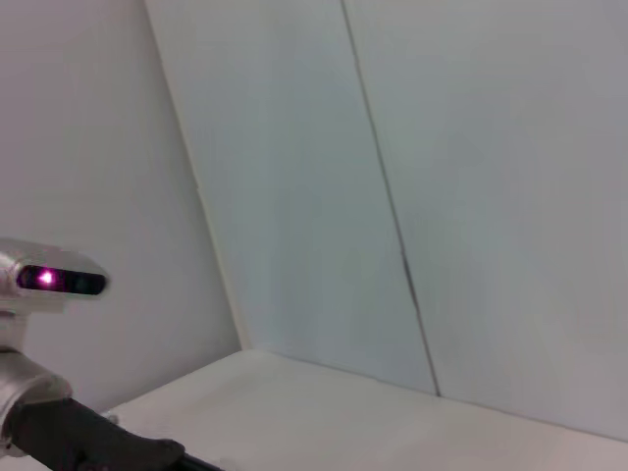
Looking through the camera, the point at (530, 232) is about 18.1 inches away.
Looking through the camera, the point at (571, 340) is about 18.1 inches away.
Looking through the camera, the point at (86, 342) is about 30.5 inches away.
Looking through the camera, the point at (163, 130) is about 33.1 inches away.
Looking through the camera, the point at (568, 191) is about 16.8 inches away.
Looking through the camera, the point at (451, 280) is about 21.1 inches away.
